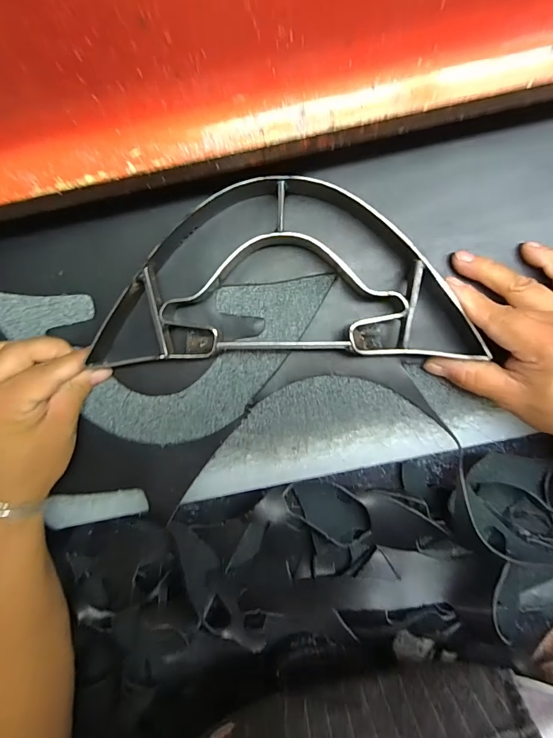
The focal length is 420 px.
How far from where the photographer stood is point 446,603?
336mm

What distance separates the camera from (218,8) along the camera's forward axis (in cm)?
17.3

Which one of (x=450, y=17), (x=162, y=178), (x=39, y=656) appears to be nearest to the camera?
(x=450, y=17)

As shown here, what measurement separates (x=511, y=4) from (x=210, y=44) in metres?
0.150

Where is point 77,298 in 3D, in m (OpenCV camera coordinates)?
(-0.152, -0.054, 0.321)

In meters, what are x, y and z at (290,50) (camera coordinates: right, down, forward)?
(0.007, -0.155, 0.204)

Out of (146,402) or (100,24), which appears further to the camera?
(146,402)

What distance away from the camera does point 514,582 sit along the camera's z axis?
336 mm

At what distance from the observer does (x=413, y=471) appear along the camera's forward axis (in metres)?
0.354

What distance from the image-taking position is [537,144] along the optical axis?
306mm

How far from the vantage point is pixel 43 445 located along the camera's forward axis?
11.16 inches

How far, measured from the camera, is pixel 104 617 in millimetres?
344

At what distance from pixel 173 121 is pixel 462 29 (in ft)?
0.520

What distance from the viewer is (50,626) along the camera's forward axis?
0.983 ft

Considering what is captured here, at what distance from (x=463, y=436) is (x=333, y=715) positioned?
198 millimetres

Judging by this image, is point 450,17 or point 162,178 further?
point 162,178

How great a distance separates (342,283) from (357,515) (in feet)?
0.628

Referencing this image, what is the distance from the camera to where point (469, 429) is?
0.322m

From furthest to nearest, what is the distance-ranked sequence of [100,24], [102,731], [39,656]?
1. [102,731]
2. [39,656]
3. [100,24]

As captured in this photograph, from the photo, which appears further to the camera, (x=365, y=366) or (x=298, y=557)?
(x=298, y=557)

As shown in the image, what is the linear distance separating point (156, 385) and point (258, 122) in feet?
0.635

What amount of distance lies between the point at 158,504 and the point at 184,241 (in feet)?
0.654

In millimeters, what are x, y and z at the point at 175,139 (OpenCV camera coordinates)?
(-60, -135, 246)
